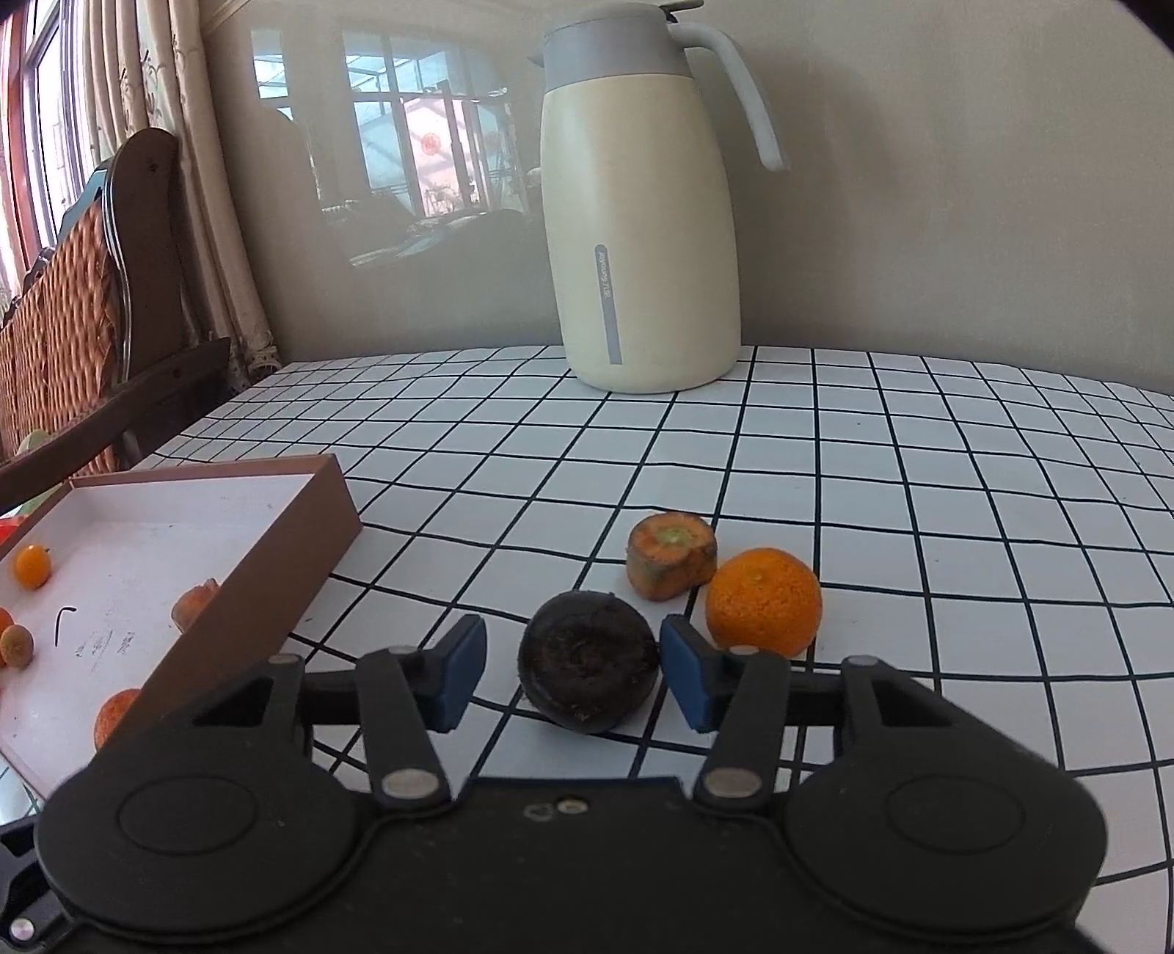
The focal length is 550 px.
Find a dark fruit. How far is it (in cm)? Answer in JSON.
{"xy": [589, 670], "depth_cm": 15.6}
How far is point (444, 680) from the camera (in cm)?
9.6
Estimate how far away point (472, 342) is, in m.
0.56
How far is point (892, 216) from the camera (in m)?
0.34
